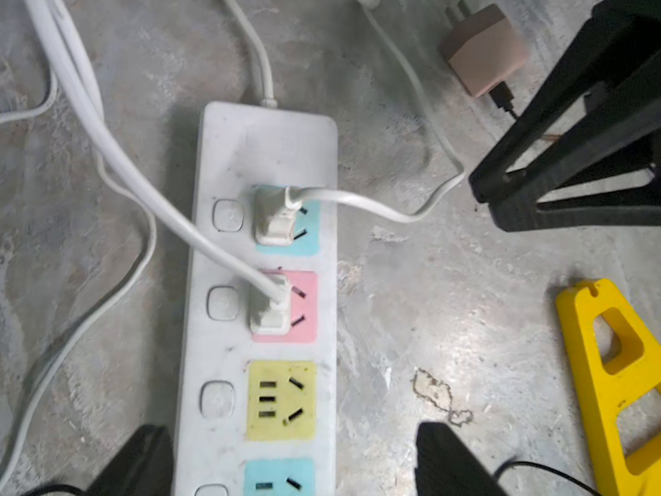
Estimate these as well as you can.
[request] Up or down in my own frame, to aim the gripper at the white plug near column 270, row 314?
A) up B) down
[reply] B
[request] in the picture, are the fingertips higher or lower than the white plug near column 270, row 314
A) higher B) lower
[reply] B
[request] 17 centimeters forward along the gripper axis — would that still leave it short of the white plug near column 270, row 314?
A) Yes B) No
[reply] B
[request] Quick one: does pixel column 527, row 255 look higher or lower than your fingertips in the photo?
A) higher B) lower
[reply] A
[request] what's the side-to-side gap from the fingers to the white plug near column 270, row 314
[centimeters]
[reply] left 1.1 centimeters
